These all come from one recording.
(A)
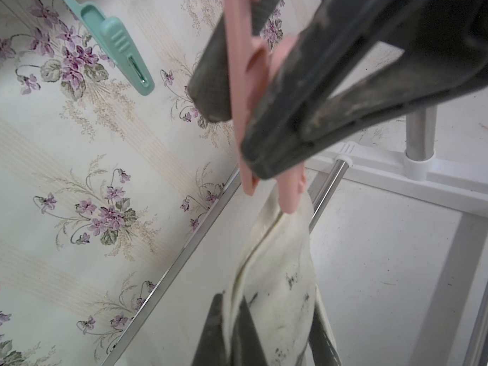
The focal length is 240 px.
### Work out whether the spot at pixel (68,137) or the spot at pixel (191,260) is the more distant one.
the spot at pixel (191,260)

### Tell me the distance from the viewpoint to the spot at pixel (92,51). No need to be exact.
0.29 m

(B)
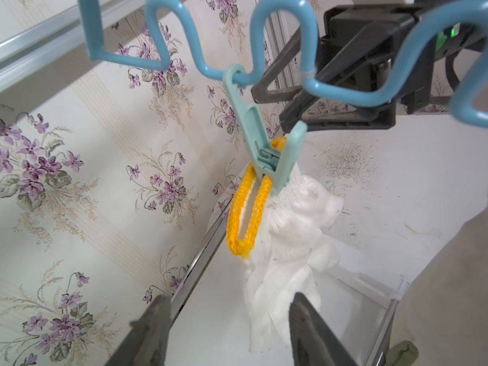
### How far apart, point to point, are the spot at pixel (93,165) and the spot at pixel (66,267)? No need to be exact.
0.13 m

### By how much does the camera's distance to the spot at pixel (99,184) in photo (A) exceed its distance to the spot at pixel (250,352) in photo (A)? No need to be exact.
0.26 m

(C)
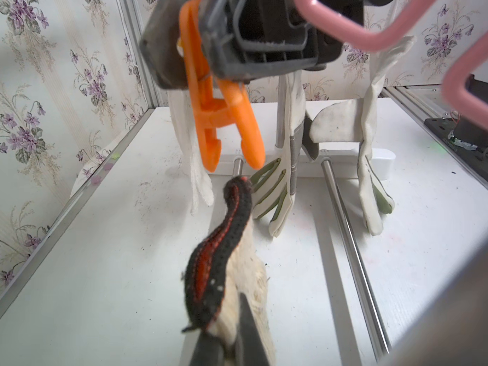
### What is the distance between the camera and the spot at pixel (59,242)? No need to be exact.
0.37 m

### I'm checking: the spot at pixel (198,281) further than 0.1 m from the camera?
no

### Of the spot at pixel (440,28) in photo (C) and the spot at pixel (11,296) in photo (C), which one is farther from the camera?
the spot at pixel (440,28) in photo (C)

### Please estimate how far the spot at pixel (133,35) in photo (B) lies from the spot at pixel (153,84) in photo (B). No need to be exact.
0.07 m

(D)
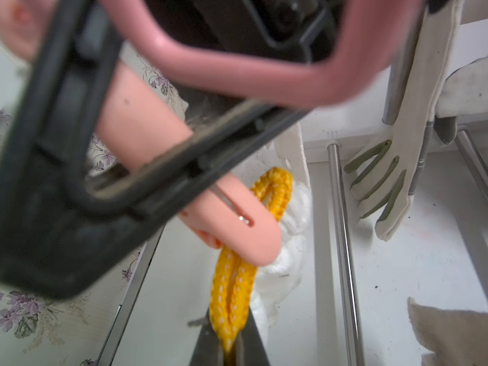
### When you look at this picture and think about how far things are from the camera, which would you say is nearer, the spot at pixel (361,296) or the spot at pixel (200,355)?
the spot at pixel (200,355)

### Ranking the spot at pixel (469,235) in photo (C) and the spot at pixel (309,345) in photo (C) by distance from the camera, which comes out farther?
the spot at pixel (469,235) in photo (C)

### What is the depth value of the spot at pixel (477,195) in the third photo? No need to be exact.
0.41 m

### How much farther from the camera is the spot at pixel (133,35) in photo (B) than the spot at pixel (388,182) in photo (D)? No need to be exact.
0.05 m

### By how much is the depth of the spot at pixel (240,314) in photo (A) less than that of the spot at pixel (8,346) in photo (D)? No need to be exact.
0.18 m

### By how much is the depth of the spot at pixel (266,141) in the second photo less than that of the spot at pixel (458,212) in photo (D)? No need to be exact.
0.16 m

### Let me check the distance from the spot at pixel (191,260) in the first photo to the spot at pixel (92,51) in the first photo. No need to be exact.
0.31 m

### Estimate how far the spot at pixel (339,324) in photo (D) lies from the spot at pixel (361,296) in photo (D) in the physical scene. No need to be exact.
0.04 m

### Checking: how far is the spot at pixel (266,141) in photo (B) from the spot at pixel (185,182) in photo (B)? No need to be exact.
0.33 m

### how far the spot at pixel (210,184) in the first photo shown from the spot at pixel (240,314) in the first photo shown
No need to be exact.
0.38 m

